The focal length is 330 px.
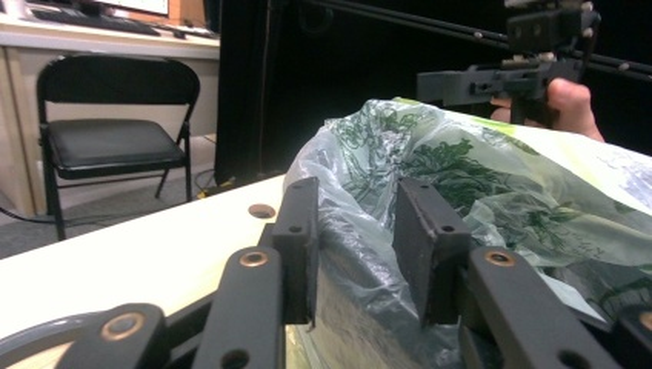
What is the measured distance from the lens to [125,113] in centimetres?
146.4

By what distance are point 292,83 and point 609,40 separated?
3.939ft

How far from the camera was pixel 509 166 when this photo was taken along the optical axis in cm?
17.0

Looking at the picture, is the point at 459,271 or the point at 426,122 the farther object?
the point at 426,122

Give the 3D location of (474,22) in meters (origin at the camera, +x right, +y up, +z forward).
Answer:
(0.501, 0.551, 1.125)

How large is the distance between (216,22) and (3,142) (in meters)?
1.344

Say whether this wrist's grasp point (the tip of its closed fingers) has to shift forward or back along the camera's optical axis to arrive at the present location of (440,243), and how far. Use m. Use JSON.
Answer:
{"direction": "back", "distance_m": 0.034}

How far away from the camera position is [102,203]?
1534 mm

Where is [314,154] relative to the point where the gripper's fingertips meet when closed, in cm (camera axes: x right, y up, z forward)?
(-1.6, 2.4, 6.7)

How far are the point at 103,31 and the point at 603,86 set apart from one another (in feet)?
5.779

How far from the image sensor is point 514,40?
31.0 cm

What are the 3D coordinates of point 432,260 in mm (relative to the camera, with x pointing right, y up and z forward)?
(26, -19, 81)

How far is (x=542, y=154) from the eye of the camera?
6.40 inches

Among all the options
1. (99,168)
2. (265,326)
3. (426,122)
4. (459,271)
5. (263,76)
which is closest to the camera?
(265,326)

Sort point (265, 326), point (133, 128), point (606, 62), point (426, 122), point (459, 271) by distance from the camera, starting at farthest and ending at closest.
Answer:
point (133, 128)
point (606, 62)
point (426, 122)
point (459, 271)
point (265, 326)

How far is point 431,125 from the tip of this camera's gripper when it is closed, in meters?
0.096

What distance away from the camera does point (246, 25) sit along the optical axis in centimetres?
142.9

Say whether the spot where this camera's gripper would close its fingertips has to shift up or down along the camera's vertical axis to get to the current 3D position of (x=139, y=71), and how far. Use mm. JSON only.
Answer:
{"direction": "up", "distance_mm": 348}

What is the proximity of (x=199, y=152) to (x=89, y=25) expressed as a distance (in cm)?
80.9

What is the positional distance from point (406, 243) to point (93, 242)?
48.3cm

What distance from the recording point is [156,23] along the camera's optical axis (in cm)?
174.7

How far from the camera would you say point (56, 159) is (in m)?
1.029

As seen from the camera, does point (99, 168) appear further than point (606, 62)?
Yes

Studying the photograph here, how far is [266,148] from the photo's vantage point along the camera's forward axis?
1.827 m

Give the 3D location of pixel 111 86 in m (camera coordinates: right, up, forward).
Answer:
(-0.644, 0.292, 0.991)

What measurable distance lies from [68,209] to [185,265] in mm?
1379

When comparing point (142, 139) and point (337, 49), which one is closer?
point (142, 139)
